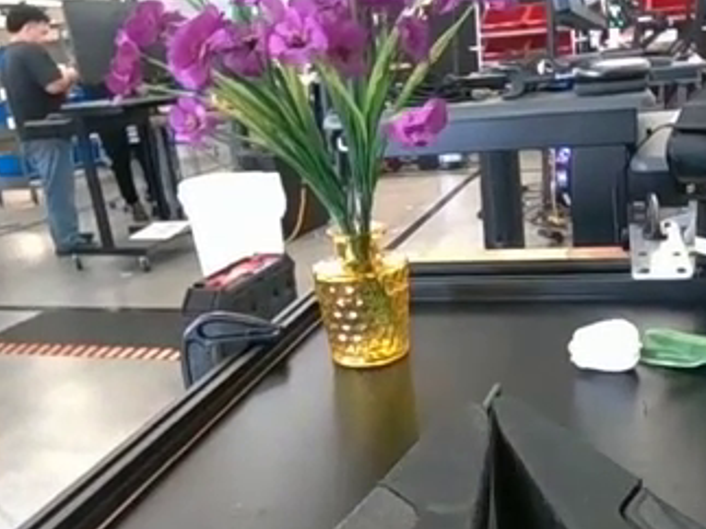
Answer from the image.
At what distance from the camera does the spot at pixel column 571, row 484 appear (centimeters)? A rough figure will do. About 7 cm from the camera.
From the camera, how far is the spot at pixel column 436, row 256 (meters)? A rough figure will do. Around 0.72 m.
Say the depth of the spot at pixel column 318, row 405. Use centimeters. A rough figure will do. Somewhere near 49 cm.
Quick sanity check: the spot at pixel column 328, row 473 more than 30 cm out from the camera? yes
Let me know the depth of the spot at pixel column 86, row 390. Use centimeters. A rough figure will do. Roughly 270 cm.
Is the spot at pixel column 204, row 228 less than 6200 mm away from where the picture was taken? yes
